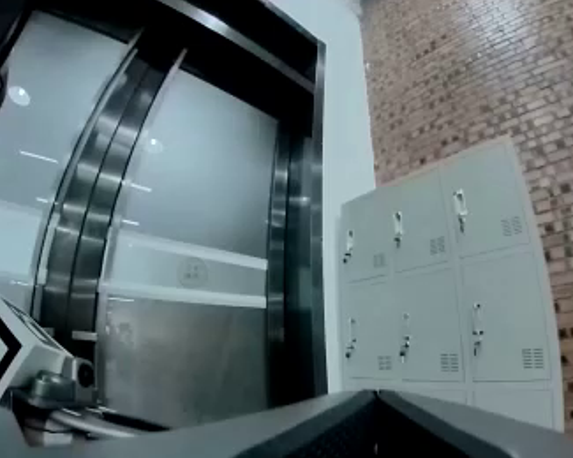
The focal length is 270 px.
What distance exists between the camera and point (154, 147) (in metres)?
1.202

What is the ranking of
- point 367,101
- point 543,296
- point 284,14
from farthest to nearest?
point 367,101, point 284,14, point 543,296

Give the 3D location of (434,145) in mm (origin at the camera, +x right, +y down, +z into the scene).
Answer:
(883, -549, 1451)

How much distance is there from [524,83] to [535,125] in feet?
1.044

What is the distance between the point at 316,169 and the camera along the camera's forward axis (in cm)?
142.3

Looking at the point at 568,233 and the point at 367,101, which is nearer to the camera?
the point at 568,233

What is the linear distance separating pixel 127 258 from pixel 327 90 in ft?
5.083

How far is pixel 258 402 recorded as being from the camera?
3.563 ft

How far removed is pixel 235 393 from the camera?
3.456 feet

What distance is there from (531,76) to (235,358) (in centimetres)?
214.5

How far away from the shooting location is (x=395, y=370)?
0.904 meters

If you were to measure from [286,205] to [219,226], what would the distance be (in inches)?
16.05

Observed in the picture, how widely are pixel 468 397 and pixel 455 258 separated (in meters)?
0.506

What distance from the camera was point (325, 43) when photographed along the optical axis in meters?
1.987

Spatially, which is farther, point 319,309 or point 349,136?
point 349,136

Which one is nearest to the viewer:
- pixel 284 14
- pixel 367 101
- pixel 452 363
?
pixel 452 363

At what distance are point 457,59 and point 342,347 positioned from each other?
79.42 inches

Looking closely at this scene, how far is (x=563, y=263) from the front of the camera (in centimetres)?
72.5

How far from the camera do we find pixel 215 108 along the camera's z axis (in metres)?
1.446

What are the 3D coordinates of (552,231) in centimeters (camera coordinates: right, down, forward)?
(115.2, -1.8, 79.3)

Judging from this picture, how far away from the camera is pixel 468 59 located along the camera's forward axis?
4.526 feet

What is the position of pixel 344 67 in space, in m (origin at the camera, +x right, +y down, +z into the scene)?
(0.406, -1.348, 2.037)

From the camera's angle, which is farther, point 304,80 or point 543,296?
point 304,80
